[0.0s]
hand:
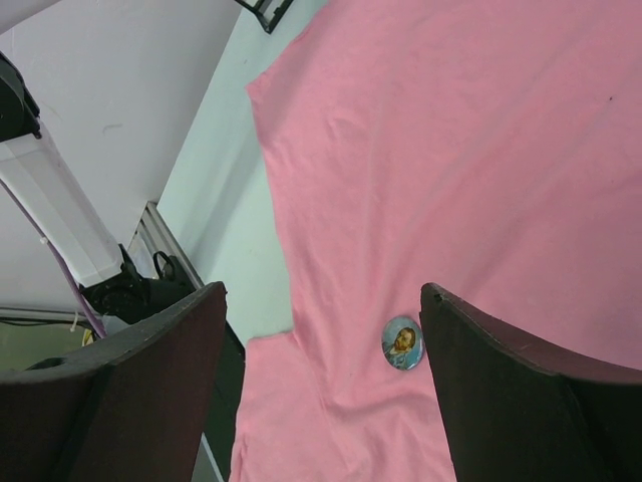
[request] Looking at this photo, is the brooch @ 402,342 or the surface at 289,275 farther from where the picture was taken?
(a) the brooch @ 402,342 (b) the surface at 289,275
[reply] b
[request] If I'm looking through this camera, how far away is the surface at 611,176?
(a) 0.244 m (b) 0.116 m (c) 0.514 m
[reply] a
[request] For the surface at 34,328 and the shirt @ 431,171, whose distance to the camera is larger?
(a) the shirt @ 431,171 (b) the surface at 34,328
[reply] b
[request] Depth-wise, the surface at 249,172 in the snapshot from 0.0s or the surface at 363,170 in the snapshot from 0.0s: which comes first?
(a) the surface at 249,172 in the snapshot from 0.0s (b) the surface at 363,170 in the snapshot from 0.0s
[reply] b
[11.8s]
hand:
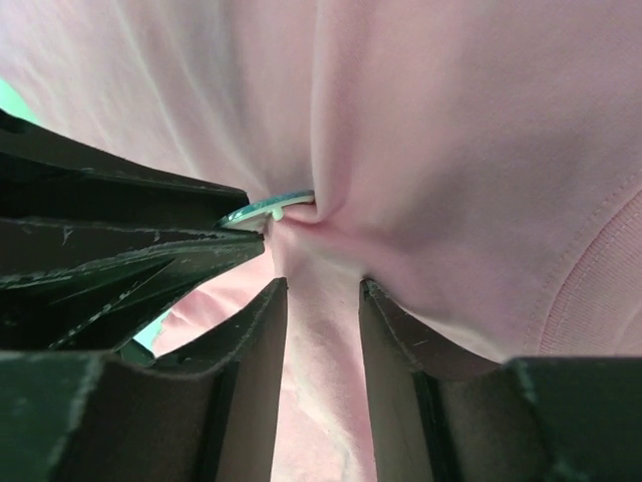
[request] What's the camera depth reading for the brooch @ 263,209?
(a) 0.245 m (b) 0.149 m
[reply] b
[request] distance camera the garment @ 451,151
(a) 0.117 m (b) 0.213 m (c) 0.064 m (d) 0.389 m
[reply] a
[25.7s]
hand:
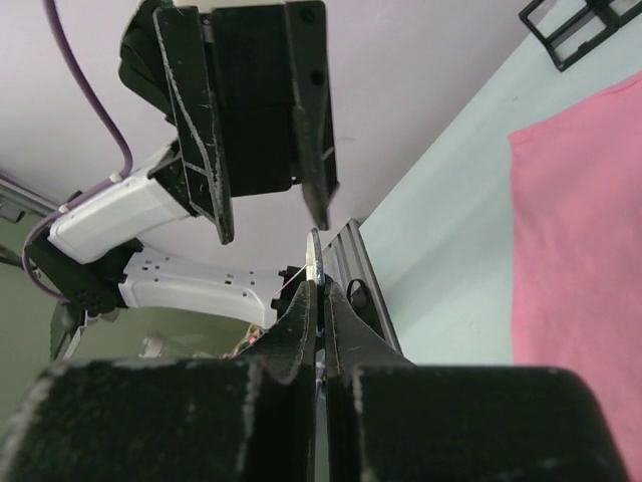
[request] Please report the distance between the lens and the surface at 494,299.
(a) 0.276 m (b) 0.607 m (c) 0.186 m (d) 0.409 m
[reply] d
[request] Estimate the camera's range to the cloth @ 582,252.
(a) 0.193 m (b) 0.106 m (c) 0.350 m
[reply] c
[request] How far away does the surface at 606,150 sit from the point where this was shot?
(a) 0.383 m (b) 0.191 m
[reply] a
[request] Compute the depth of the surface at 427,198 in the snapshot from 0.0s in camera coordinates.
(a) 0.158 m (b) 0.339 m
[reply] b
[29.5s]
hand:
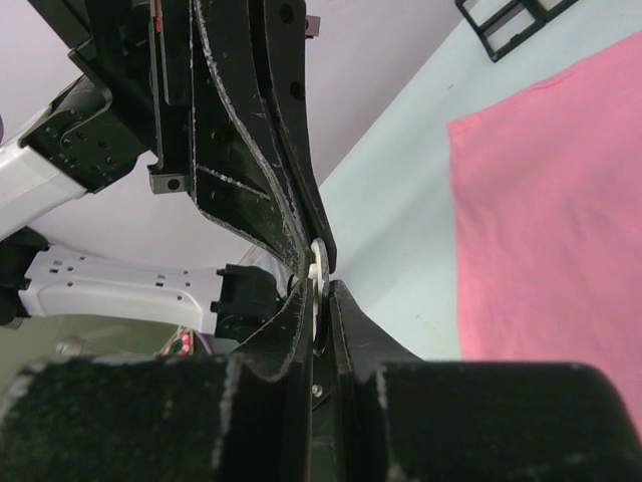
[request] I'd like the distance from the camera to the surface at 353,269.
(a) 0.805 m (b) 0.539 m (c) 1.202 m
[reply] b
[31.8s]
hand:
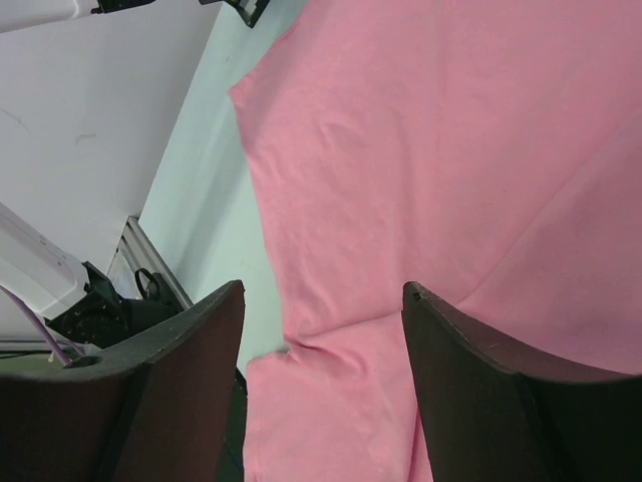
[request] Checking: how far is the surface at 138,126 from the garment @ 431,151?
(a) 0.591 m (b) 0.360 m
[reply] a
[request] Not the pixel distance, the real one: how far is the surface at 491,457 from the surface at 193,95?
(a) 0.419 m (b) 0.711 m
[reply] b
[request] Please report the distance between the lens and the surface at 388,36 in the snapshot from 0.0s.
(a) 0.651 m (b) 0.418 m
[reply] b
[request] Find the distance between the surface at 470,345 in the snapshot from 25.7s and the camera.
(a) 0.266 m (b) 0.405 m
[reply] b
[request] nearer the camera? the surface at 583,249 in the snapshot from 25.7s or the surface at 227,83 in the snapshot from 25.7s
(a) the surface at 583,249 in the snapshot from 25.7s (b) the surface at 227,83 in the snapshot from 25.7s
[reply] b
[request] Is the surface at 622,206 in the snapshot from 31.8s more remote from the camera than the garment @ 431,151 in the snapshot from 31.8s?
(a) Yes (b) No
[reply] b
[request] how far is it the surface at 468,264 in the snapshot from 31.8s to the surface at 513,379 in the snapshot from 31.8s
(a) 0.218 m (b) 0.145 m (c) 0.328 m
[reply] a
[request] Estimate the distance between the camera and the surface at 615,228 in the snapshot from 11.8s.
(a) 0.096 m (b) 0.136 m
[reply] a
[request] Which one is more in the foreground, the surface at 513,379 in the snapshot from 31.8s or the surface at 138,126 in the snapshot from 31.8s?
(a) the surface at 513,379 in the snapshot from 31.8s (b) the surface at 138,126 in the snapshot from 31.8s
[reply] a
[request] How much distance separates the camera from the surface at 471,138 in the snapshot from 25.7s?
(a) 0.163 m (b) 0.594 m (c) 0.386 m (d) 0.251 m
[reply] b
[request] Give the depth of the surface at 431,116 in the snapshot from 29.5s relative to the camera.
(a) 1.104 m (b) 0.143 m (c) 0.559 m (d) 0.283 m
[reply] c
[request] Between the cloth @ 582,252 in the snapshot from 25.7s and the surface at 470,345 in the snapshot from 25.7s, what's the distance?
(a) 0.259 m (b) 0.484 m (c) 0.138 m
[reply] c
